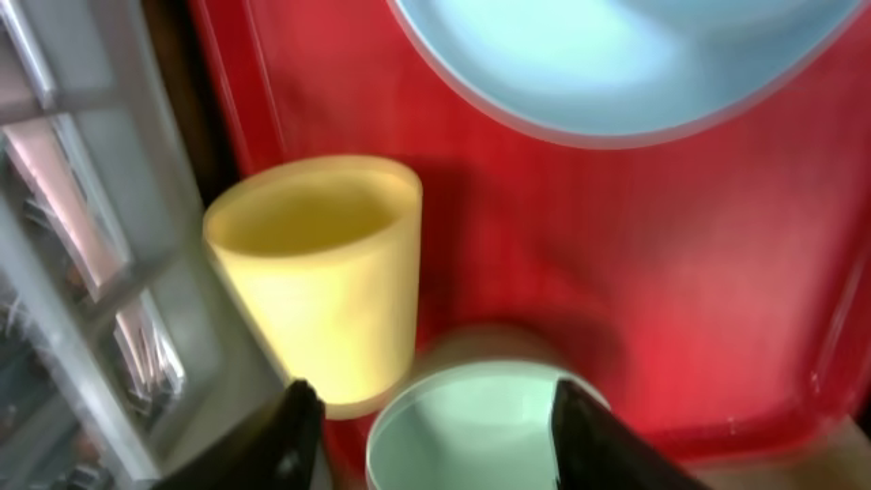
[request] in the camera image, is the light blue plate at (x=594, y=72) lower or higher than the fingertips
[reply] higher
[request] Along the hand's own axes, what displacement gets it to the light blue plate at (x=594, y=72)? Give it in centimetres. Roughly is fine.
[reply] right 6 cm, up 6 cm, forward 11 cm
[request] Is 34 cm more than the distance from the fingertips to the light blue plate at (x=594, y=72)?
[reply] yes
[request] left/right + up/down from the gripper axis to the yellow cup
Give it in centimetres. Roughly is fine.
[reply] left 5 cm, up 1 cm
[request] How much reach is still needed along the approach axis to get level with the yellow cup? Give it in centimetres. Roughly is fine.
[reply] 9 cm
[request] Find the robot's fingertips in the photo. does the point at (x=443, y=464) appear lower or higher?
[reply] lower
